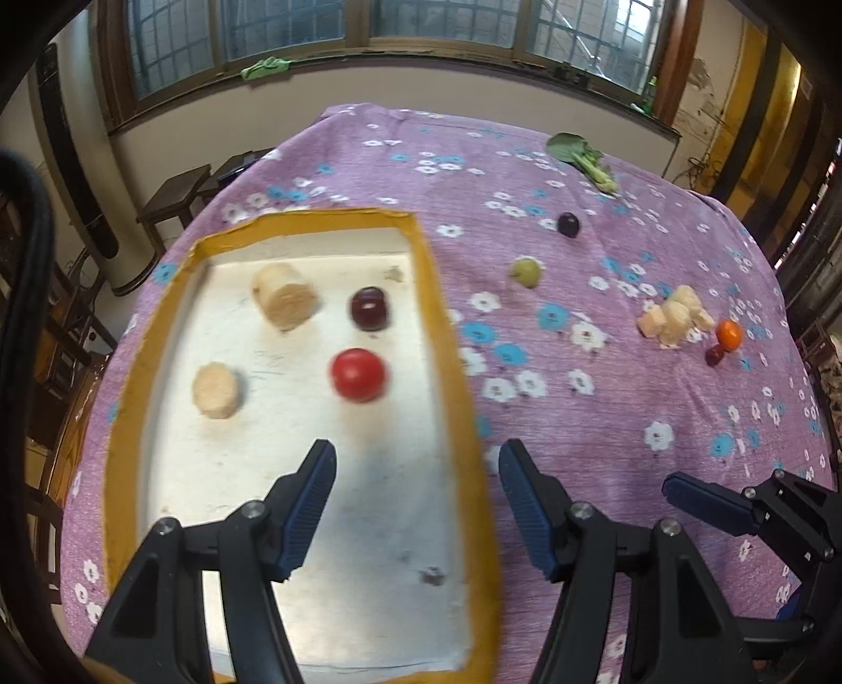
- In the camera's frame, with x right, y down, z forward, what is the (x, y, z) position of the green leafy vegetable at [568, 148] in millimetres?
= (271, -379, 434)
